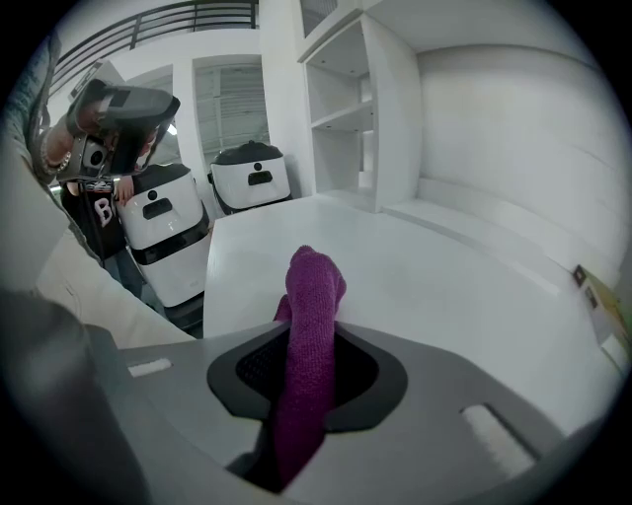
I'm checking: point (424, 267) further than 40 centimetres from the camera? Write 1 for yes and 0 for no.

0

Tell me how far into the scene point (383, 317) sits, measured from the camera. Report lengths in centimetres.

12.5 centimetres

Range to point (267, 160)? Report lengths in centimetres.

89.7 centimetres

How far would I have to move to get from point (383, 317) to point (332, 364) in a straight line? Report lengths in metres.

0.077 metres

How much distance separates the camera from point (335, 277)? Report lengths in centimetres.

10.4 centimetres

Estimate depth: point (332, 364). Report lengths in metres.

0.070 metres

